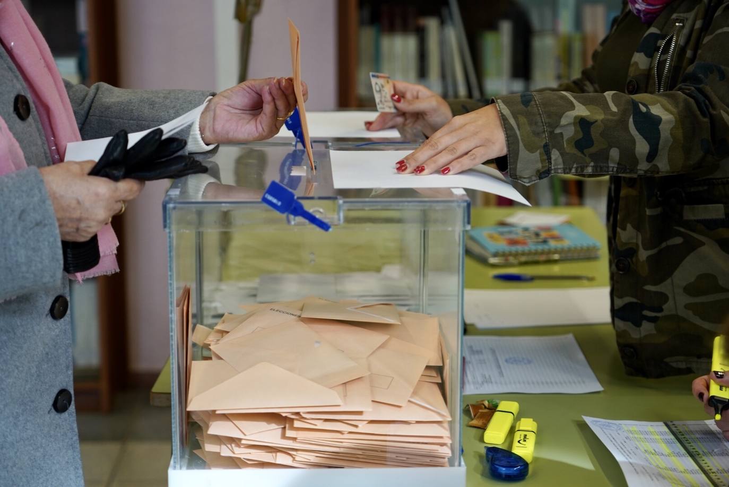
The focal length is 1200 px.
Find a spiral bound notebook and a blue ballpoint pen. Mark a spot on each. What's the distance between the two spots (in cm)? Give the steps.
Spiral bound notebook: at (530, 243), depth: about 174.9 cm
Blue ballpoint pen: at (539, 277), depth: about 164.9 cm
Difference in the image plane: about 4.6 cm
Depth difference = 174.9 - 164.9 = 10.0 cm
Straight-line distance = sqrt(difference in the image plane^2 + depth difference^2) = sqrt(4.6^2 + 10.0^2) = 11.0 cm
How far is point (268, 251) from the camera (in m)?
1.278
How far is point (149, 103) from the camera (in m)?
1.211
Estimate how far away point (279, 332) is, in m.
1.025
